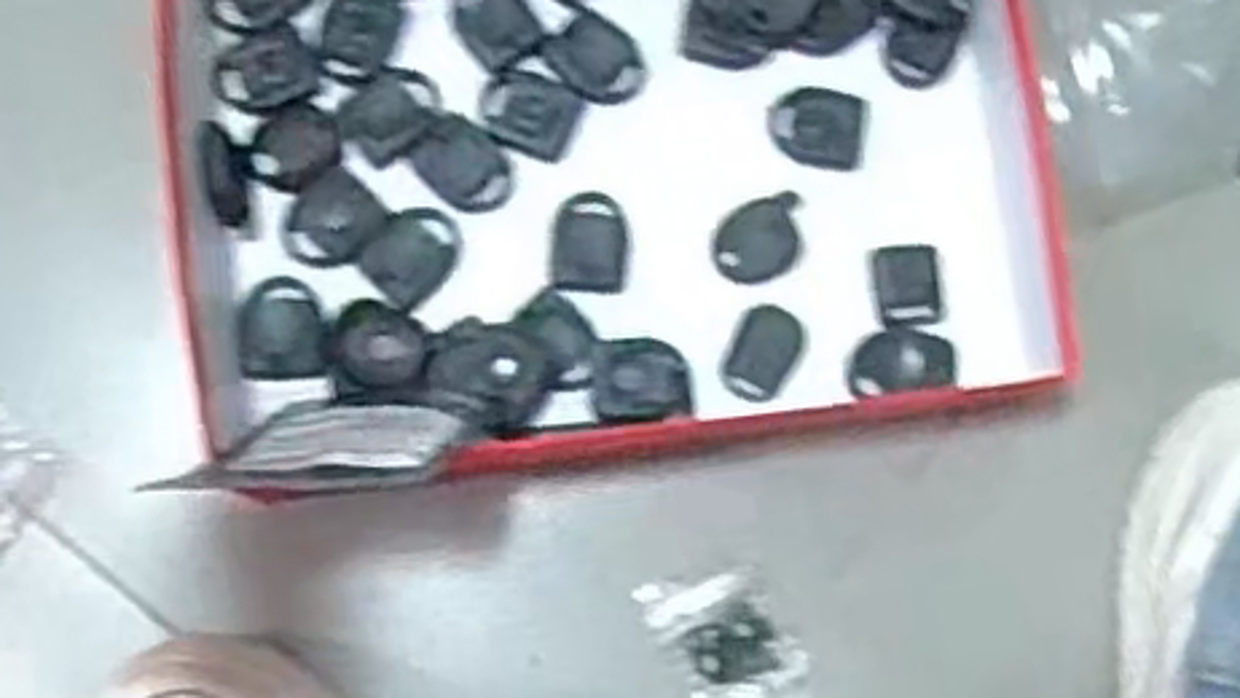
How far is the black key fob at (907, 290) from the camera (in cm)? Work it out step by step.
Edges: (907, 245), (907, 325)
Real size: about 3.2 cm
Apparent size = 325 - 245 = 80 px
Focal length: about 1600 px
Distance from the camera = focal length * real size / apparent size = 1600 * 3.2 / 80 = 64.0 cm
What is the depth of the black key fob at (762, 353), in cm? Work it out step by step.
Edges: (784, 309), (740, 398)
Real size: about 3.9 cm
Apparent size = sqrt((784 - 740)^2 + (398 - 309)^2) = 99 px
Distance from the camera = focal length * real size / apparent size = 1600 * 3.9 / 99 = 63.0 cm
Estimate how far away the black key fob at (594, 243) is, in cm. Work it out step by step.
Edges: (590, 192), (590, 293)
Real size: about 3.9 cm
Apparent size = 293 - 192 = 101 px
Distance from the camera = focal length * real size / apparent size = 1600 * 3.9 / 101 = 61.8 cm
